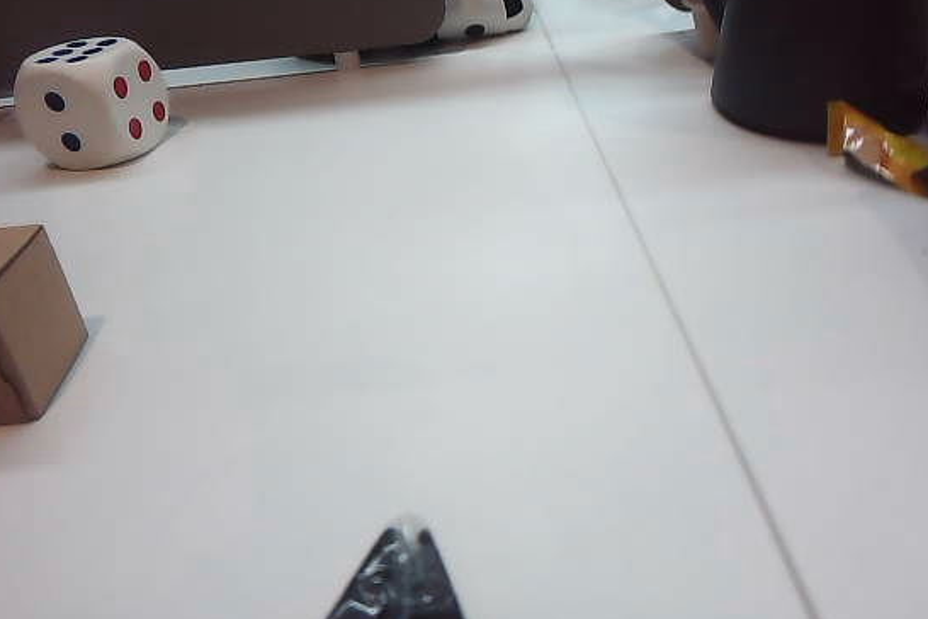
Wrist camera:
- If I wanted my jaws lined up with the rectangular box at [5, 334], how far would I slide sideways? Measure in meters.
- left by 0.198 metres
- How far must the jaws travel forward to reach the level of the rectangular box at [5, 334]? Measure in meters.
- approx. 0.194 metres
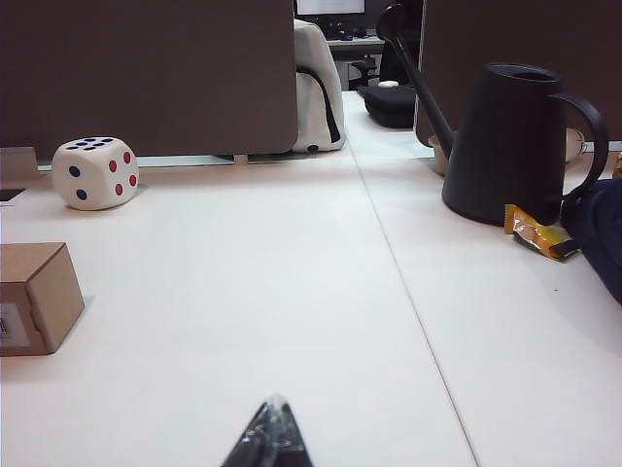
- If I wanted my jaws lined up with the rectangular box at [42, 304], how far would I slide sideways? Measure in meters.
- left by 0.203 metres
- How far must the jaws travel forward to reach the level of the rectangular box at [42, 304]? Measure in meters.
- approx. 0.192 metres
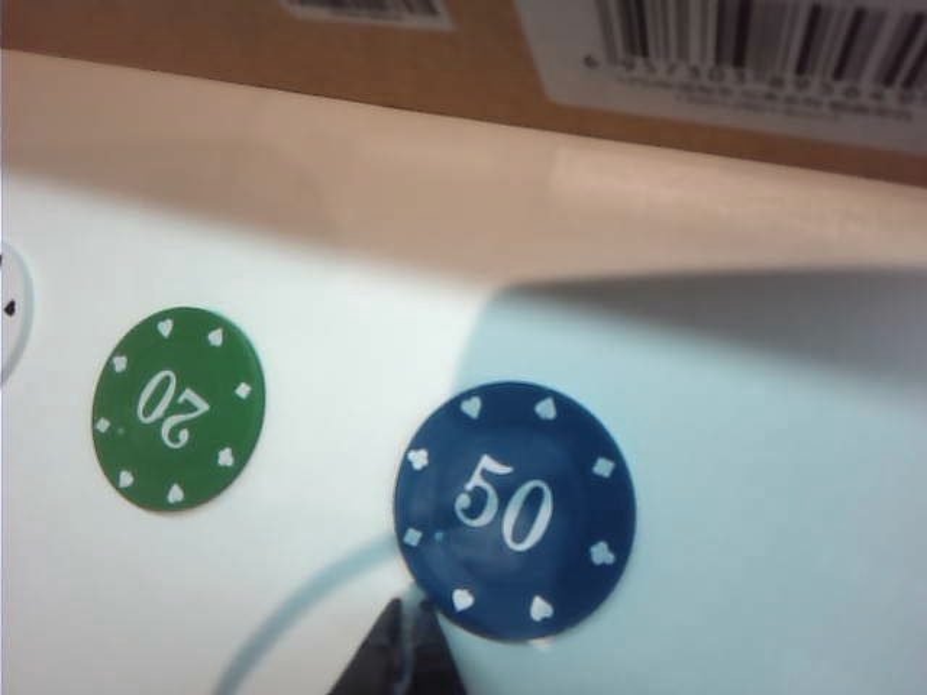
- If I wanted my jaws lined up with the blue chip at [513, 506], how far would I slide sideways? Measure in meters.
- right by 0.015 metres
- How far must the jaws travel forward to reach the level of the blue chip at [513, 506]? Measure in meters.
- approx. 0.013 metres
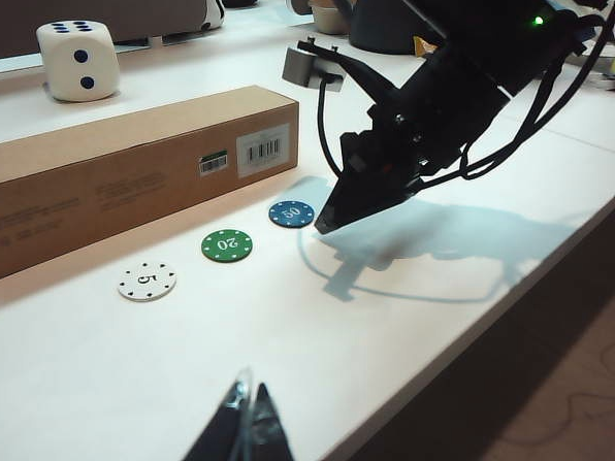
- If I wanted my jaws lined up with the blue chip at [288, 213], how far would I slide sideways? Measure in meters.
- right by 0.002 metres
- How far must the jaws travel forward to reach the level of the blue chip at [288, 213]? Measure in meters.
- approx. 0.278 metres
